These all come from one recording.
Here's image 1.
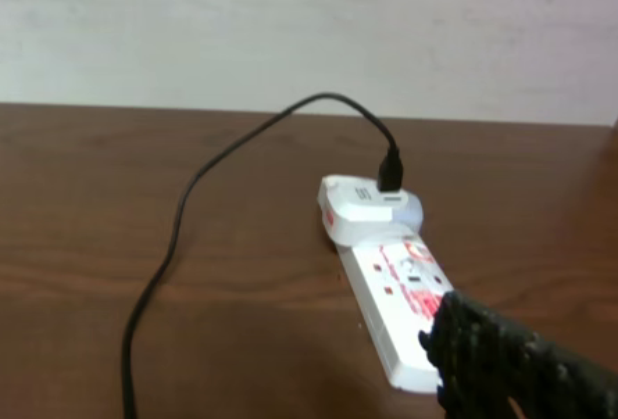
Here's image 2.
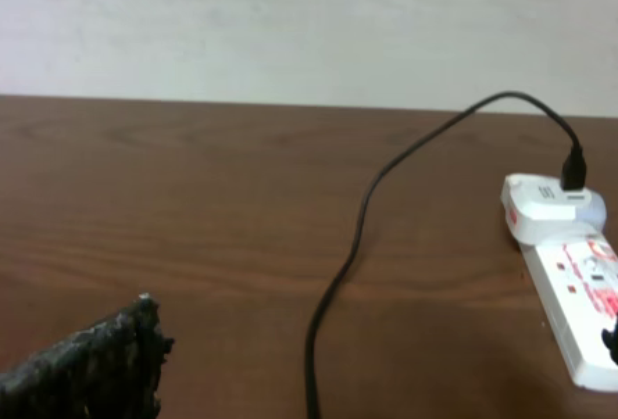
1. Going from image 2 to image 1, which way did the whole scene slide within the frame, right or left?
left
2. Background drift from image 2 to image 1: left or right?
left
